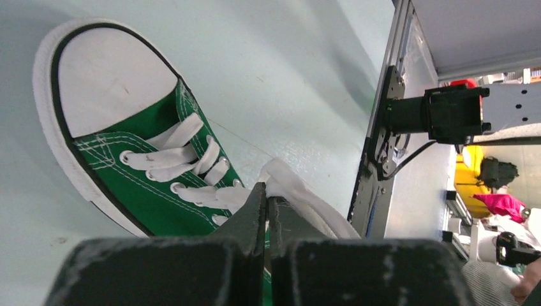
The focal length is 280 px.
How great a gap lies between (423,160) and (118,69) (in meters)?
0.680

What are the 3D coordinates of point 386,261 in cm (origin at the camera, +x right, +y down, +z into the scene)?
(1.4, 1.3, 3.2)

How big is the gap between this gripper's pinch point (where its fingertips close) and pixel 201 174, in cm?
4.9

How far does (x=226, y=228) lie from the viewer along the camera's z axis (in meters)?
0.084

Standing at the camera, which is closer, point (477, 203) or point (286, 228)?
point (286, 228)

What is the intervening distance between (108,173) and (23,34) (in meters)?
0.093

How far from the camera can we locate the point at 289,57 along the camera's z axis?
1.050ft

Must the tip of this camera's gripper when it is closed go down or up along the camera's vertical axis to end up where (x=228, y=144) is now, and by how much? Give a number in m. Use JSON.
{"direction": "up", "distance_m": 0.026}

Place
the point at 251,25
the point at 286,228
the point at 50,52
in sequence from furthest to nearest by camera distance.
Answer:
1. the point at 251,25
2. the point at 50,52
3. the point at 286,228

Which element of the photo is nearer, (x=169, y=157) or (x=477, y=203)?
(x=169, y=157)

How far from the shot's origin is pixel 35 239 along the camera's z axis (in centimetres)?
15.8

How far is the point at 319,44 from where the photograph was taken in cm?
36.4

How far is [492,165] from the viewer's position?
352.2 centimetres

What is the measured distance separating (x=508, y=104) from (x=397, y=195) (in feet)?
0.804

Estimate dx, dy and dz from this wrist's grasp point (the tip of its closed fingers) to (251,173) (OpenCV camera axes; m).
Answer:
(-0.018, 0.002, 0.126)

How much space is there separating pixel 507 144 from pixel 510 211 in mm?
2035

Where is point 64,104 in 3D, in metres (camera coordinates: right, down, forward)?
(-0.108, -0.025, 0.141)

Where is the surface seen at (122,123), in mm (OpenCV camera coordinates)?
(-84, -17, 153)

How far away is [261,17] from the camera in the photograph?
0.951ft

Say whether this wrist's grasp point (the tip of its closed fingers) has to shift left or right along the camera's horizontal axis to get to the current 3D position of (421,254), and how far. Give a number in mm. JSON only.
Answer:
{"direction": "right", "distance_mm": 20}

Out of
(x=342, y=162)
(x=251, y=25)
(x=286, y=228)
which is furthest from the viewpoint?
(x=342, y=162)

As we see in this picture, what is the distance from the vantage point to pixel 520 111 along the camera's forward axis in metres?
0.346

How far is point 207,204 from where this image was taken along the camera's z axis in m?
0.175

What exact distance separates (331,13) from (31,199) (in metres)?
0.390

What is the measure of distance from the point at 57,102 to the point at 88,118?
16 millimetres

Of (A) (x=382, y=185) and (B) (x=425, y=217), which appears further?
(B) (x=425, y=217)

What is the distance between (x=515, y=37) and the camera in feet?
2.012
